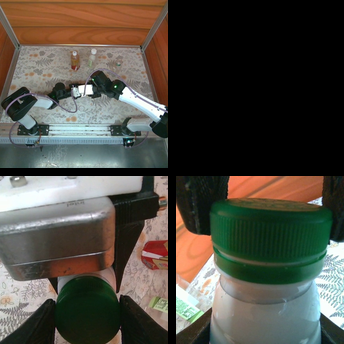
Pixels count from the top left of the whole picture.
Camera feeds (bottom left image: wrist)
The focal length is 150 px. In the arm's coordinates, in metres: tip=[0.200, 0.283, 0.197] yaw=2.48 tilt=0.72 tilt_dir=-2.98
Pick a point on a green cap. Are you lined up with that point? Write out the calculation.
Green cap: pixel (87, 313)
Where the gripper would land, going straight down: (86, 304)
Error right in the image ~ -0.006 m
Error up in the image ~ -0.001 m
Image right, in the arm's axes = (cos(yaw), sin(yaw)) = (cos(2.48), sin(2.48)) = (-0.789, 0.614)
Image up, in the arm's axes = (-sin(yaw), cos(yaw)) = (-0.614, -0.789)
Move = error right * image right + error up * image up = -0.006 * (-0.789, 0.614) + (-0.001) * (-0.614, -0.789) = (0.005, -0.003) m
Target = tip + move = (0.200, 0.283) + (0.005, -0.003) = (0.205, 0.280) m
Length of the move = sqrt(0.005**2 + (-0.003)**2) = 0.006 m
Lined up (within 0.02 m)? 0.006 < 0.02, so yes
